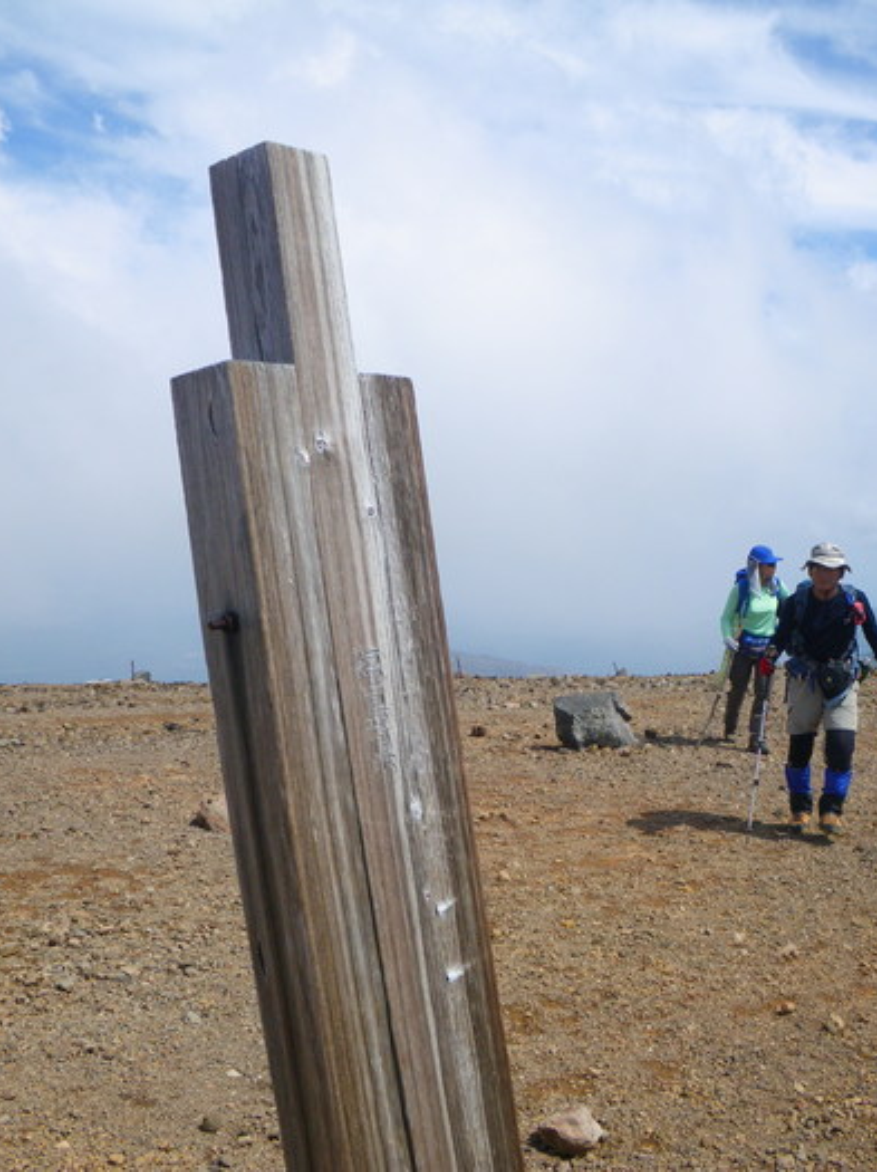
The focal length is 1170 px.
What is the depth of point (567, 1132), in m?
4.676
